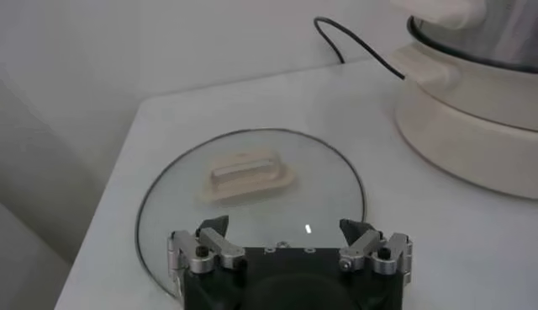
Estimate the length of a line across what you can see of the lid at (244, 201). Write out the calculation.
Real span: about 27.9 cm
Edges: (136, 232), (354, 170)
Span in pixels = sqrt((354 - 136)^2 + (232 - 170)^2) = 227 px
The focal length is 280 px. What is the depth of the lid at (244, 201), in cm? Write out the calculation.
Distance from the camera = focal length * real span / span in pixels = 280 * 27.9 / 227 = 34.4 cm
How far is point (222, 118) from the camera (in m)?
0.498
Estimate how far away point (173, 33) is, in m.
0.530
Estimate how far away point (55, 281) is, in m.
0.591
